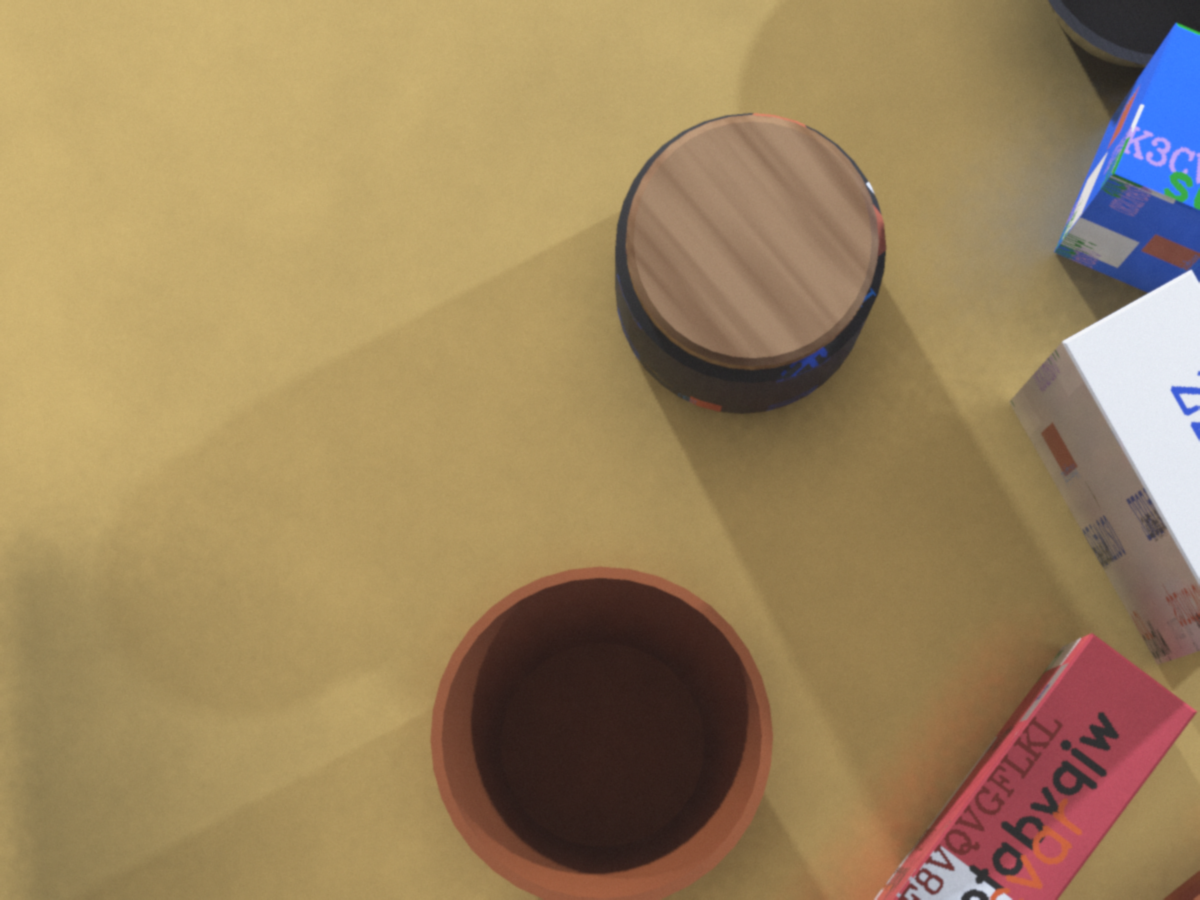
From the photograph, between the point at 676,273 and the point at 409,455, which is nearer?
the point at 676,273

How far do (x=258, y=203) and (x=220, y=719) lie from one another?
149 millimetres

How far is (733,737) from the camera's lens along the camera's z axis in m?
1.523

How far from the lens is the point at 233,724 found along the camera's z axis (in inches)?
62.25

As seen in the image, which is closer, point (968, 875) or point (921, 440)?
point (968, 875)

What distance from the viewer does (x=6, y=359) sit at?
62.55 inches

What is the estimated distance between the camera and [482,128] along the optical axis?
62.72 inches

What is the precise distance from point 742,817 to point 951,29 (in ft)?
0.849

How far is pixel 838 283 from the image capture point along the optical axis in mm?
1458

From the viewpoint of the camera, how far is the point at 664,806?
1575 millimetres

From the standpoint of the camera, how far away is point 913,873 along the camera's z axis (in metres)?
1.479

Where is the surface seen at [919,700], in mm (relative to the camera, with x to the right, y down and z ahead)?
(91, 72, 1581)

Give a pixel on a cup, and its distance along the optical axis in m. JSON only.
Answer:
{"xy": [601, 736], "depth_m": 1.576}

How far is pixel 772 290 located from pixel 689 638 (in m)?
0.114

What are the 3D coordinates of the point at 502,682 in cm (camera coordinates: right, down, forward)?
(-2.7, 6.5, 155.0)

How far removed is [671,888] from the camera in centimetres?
147.2

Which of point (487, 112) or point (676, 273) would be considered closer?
point (676, 273)

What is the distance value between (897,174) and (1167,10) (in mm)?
91
